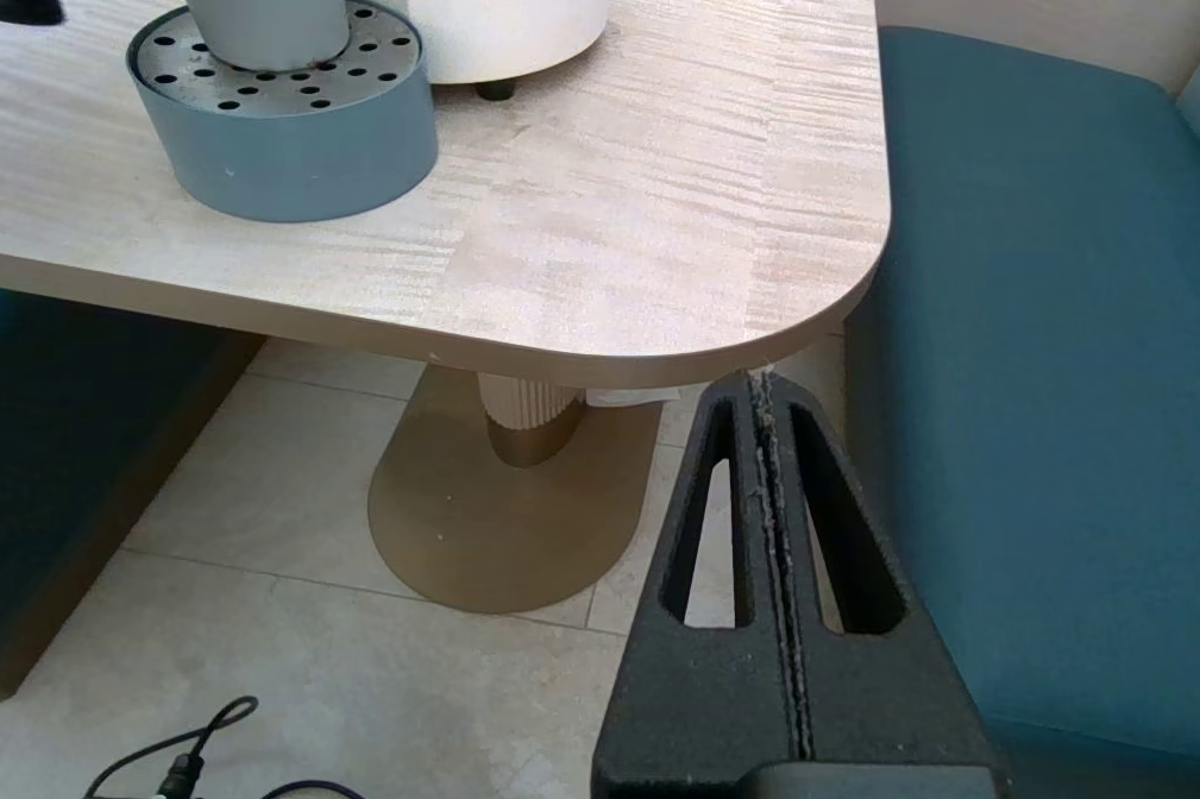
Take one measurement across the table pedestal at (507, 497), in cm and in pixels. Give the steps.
Physical span ~ 38.7 cm
Edge pixels: (375, 474), (637, 520)
Span in pixels = sqrt((637 - 375)**2 + (520 - 474)**2) = 266 px
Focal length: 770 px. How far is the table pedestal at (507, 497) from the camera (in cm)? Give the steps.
Distance = focal length * physical span / span in pixels = 770 * 38.7 / 266 = 112.0 cm
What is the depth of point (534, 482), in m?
1.14
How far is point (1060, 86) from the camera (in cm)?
122.0
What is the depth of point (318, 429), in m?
1.15
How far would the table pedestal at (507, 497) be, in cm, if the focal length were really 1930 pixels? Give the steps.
Distance = focal length * physical span / span in pixels = 1930 * 38.7 / 266 = 280.8 cm
